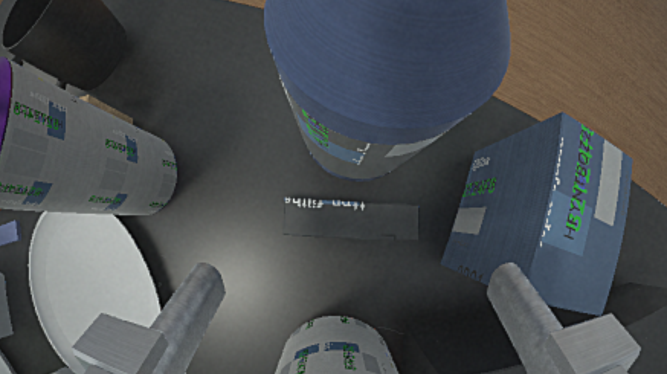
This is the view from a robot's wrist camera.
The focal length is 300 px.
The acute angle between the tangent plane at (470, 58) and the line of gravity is 33 degrees.
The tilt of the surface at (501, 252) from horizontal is 90 degrees.
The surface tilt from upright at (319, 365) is 0 degrees.
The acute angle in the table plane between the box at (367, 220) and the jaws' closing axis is 3 degrees.
